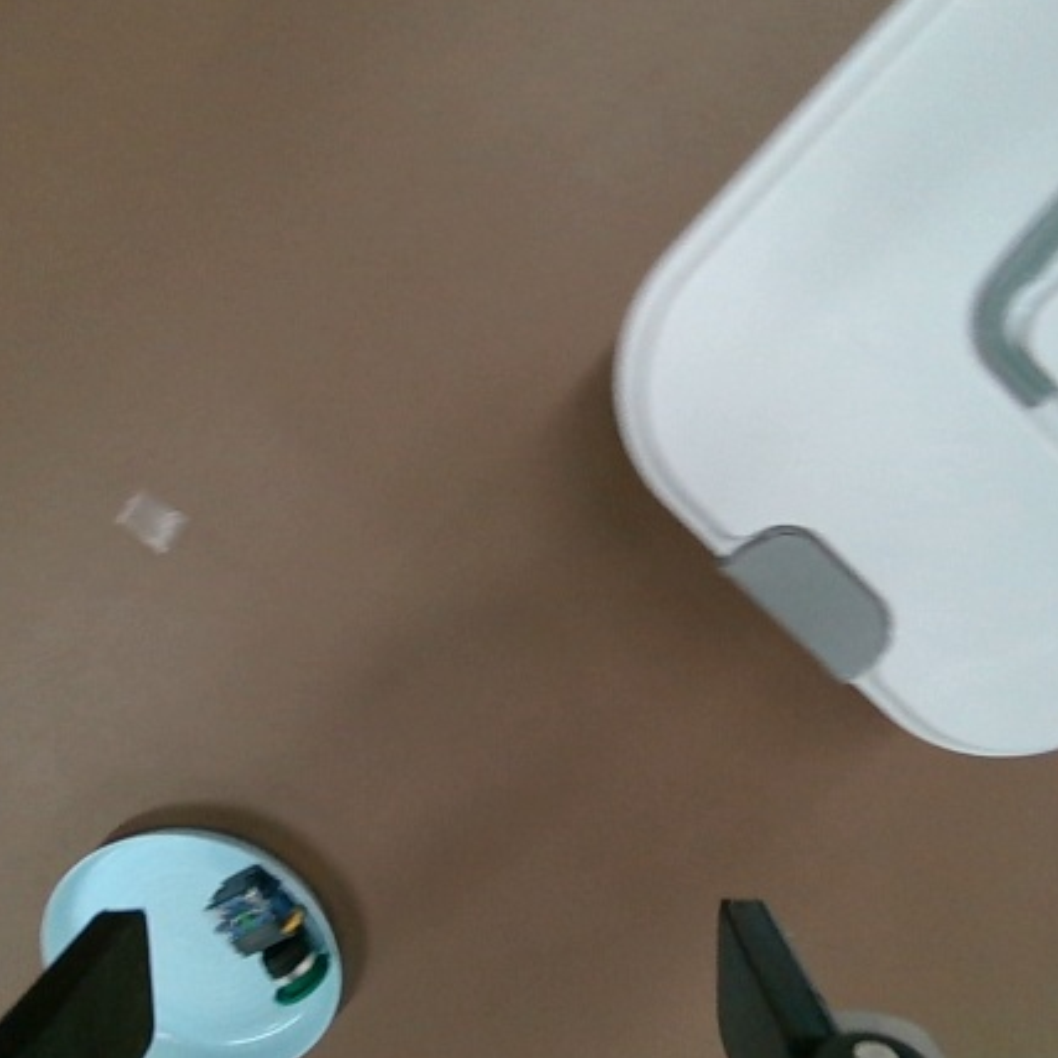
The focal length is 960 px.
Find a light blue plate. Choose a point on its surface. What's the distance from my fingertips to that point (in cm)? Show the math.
Where the fingertips would meet: at (440, 921), depth ≈ 16.4 cm
Light blue plate: at (221, 1031), depth ≈ 61.3 cm
Ahead = object depth - fingertip depth = 61.3 - 16.4 = 44.9 cm
Right of the fingertips ≈ -16.9 cm
Down from the fingertips ≈ 24.2 cm
Distance = sqrt(ahead^2 + right^2 + down^2) = sqrt(44.9^2 + (-16.9)^2 + 24.2^2) = 53.7 cm
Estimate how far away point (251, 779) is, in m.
0.557
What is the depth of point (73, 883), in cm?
57.6
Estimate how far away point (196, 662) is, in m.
0.537
